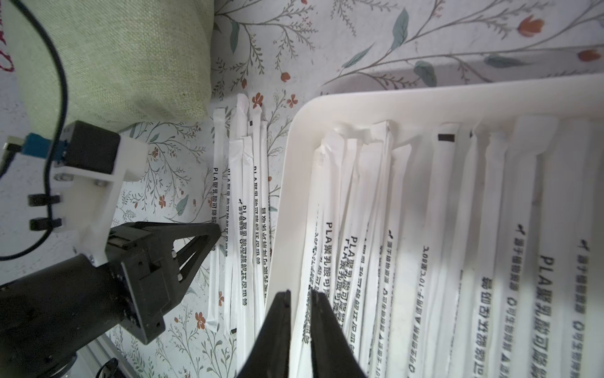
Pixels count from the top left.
Of the spot at x=218, y=243 and the straw seen at x=312, y=229, which is a longer way from the camera?
A) the spot at x=218, y=243 B) the straw seen at x=312, y=229
-> A) the spot at x=218, y=243
is the camera less than 2.8 inches away from the box seen at x=294, y=157
A) No B) Yes
-> A) No
how far between the box seen at x=294, y=157 and the straw seen at x=312, y=229
A) 2 inches B) 1 inch
-> A) 2 inches
What's the camera depth reading for the spot at x=369, y=13?
A) 23 inches B) 10 inches C) 15 inches D) 7 inches
-> D) 7 inches
Distance from the spot at x=406, y=298 to the spot at x=277, y=333?
A) 4 inches B) 9 inches
-> A) 4 inches
Tell me the distance from the camera to the spot at x=406, y=298.
A) 2 inches B) 6 inches C) 3 inches
-> B) 6 inches
Are the camera and the spot at x=277, y=333 less than 7 inches apart?
A) Yes B) No
-> A) Yes
depth from camera for the spot at x=181, y=83
A) 6 inches B) 18 inches C) 30 inches D) 11 inches
-> A) 6 inches
